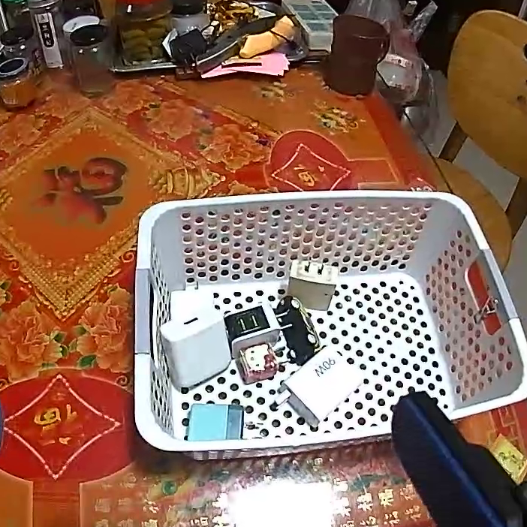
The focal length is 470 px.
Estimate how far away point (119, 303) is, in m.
0.501
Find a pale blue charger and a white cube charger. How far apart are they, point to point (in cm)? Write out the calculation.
Pale blue charger: at (215, 425), depth ≈ 37.9 cm
White cube charger: at (195, 338), depth ≈ 39.5 cm
Gap in the image plane ≈ 7.5 cm
Depth gap = 39.5 - 37.9 = 1.6 cm
Distance = √(gap in the image plane² + depth gap²) = √(7.5² + 1.6²) = 7.7 cm
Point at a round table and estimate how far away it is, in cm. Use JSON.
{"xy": [60, 207], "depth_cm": 58.6}
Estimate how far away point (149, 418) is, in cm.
30.0
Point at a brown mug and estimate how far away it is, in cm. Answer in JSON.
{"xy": [354, 55], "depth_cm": 65.9}
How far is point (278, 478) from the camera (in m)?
0.388
